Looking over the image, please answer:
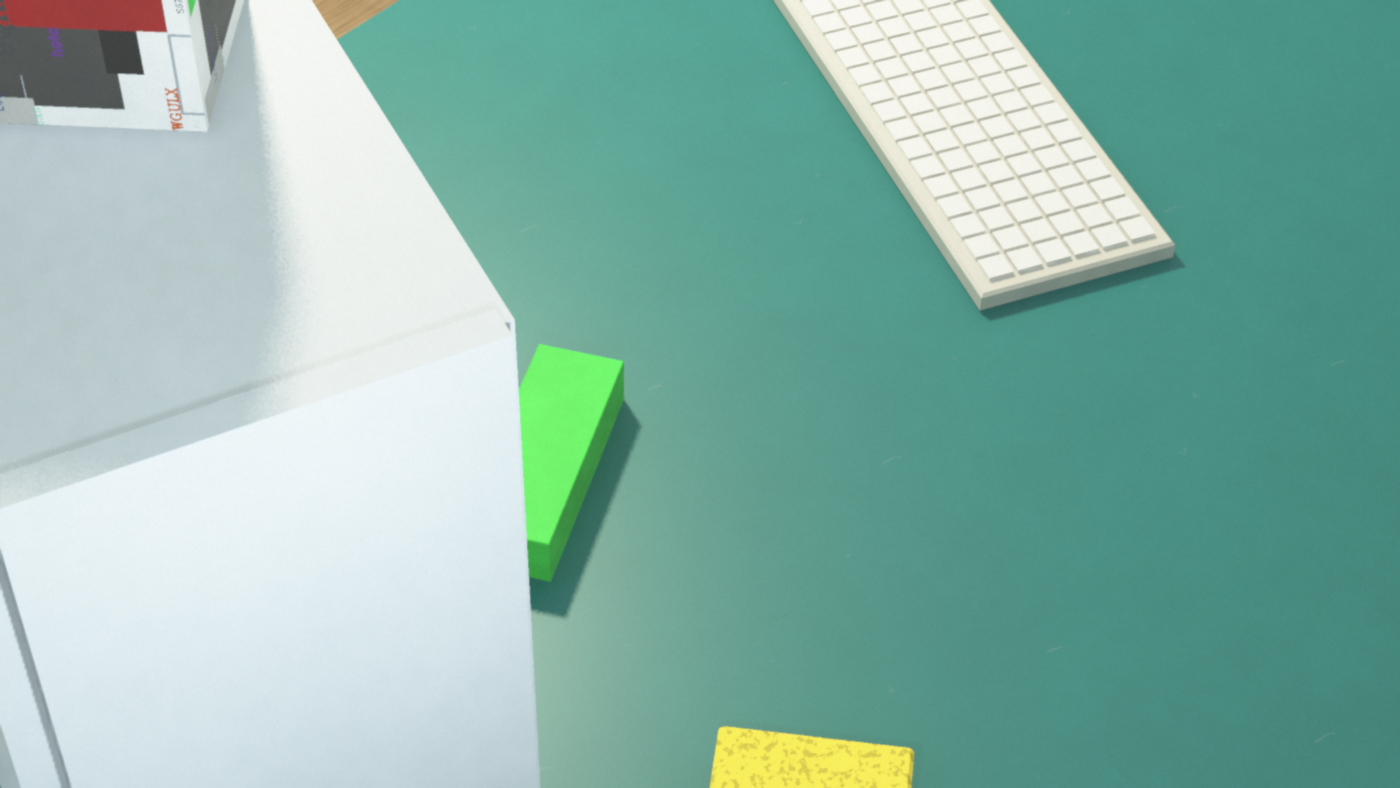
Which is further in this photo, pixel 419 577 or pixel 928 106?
pixel 928 106

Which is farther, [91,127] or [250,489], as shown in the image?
[91,127]

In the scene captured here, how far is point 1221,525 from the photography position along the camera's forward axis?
4.442 ft

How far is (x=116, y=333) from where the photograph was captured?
2.424 ft

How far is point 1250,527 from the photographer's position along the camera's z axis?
4.440 ft

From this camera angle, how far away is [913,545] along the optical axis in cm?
134.1

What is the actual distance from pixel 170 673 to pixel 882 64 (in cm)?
92.1

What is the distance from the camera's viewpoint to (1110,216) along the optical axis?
1504 millimetres

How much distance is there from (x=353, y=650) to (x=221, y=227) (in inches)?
5.71

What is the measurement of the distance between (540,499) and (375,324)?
580mm

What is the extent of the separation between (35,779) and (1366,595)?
780 millimetres

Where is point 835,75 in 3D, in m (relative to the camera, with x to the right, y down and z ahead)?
(0.087, -0.205, 1.593)

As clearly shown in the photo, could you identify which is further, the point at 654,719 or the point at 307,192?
the point at 654,719

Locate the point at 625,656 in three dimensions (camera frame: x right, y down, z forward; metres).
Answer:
(-0.039, 0.137, 1.286)

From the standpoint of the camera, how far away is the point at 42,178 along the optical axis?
30.92 inches

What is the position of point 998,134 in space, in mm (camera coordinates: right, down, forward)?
(187, -163, 1550)

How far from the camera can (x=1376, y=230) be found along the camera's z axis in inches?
59.82

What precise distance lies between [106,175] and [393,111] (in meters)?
0.803

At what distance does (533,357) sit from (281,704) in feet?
1.953

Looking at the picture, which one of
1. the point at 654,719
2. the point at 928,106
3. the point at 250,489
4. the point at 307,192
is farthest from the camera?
the point at 928,106

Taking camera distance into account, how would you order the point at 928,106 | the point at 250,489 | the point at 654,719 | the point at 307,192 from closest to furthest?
1. the point at 250,489
2. the point at 307,192
3. the point at 654,719
4. the point at 928,106

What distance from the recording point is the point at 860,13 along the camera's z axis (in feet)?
5.352

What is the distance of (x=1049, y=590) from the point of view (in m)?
1.321
